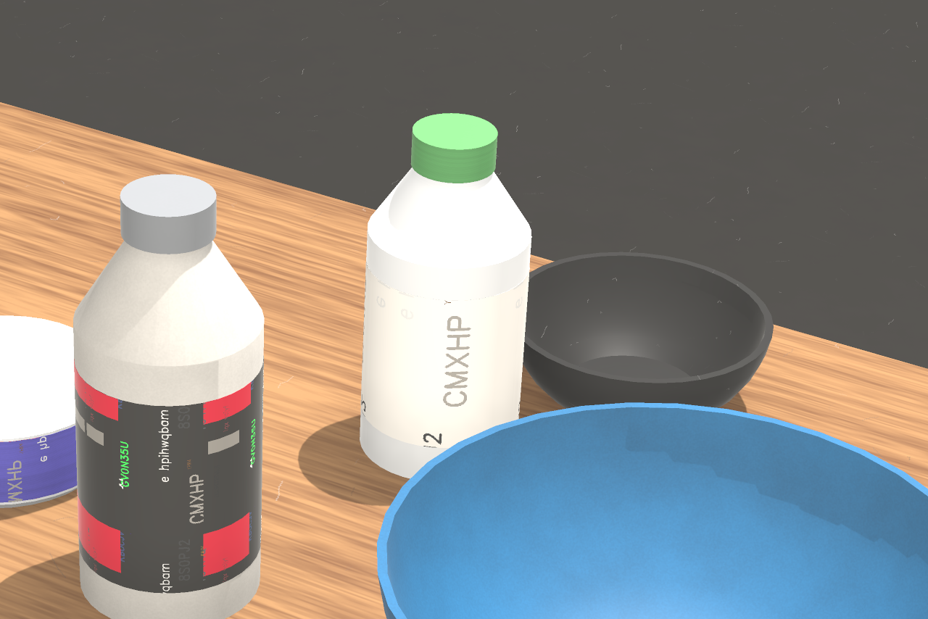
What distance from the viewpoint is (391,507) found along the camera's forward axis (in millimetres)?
791

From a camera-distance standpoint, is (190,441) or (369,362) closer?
(190,441)

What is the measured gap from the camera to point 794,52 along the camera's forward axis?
2.936m

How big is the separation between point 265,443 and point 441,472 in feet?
0.479

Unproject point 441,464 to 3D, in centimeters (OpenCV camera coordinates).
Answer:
(-0.7, 5.0, 81.6)

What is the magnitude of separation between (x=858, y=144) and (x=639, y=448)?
1915 millimetres

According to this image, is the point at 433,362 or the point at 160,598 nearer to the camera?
the point at 160,598

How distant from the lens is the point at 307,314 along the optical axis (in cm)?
103.4

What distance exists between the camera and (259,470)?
0.843m

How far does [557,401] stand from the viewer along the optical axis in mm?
962

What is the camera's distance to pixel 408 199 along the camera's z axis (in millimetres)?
895

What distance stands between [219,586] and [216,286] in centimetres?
10.6

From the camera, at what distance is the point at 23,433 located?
0.885 meters

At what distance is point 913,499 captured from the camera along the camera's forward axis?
2.683 feet

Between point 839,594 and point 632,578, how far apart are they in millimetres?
69

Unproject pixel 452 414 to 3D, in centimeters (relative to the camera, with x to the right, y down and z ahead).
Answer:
(-0.4, 3.8, 91.6)

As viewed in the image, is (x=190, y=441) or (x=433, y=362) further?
(x=433, y=362)
